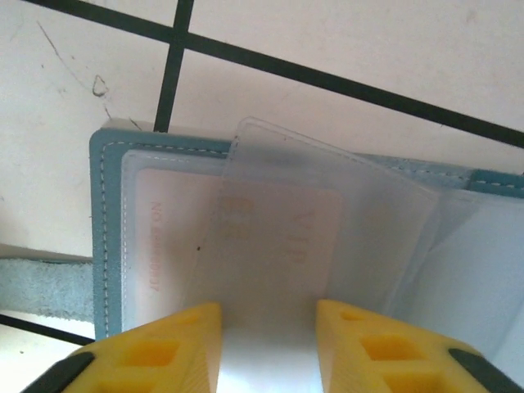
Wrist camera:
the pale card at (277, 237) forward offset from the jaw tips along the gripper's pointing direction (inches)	0.3
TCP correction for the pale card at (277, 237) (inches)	right: 0.1, up: 0.9
